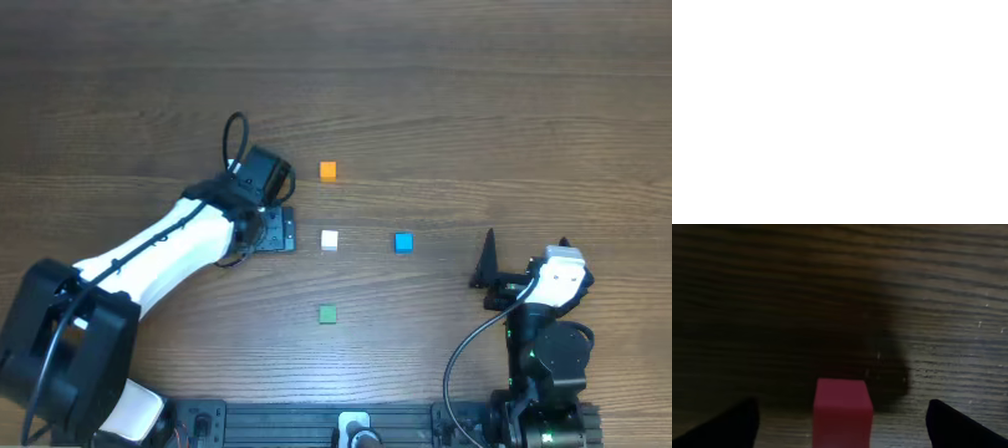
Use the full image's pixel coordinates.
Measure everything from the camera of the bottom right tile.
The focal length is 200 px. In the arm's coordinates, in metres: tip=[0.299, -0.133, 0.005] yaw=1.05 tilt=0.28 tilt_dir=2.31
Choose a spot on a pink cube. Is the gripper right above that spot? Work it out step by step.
Pink cube: at (841, 411)
Spot straight below the gripper: (841, 410)
Error right in the picture ≈ 0.000 m
Error up in the picture ≈ 0.009 m
Picture right, in the arm's axes = (cos(yaw), sin(yaw)) = (cos(1.05), sin(1.05)) = (0.498, 0.867)
Picture up, in the arm's axes = (-sin(yaw), cos(yaw)) = (-0.867, 0.498)
Move = error right * picture right + error up * picture up = 0.000 * (0.498, 0.867) + 0.009 * (-0.867, 0.498) = (-0.008, 0.004) m
Goal = tip + move = (0.299, -0.133) + (-0.008, 0.004) = (0.291, -0.129) m
Length of the move = sqrt((-0.008)^2 + 0.004^2) = 0.009 m
Lined up (within 0.02 m)? 0.009 < 0.02, so yes
